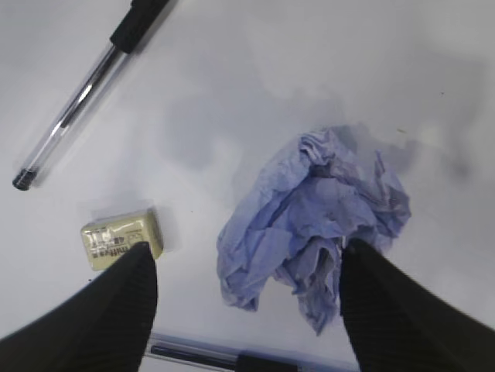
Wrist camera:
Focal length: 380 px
Compute the depth of the pen at column 143, row 13 in camera coordinates.
A) 0.24 metres
B) 0.10 metres
C) 0.36 metres
D) 0.16 metres
D) 0.16 metres
How far should you strafe to line up with the pen at column 143, row 13?
A) left 0.04 metres
B) right 0.04 metres
A) left 0.04 metres
tell me up or down in the wrist image to point at the pen at column 143, row 13
A) up
B) down
A) up
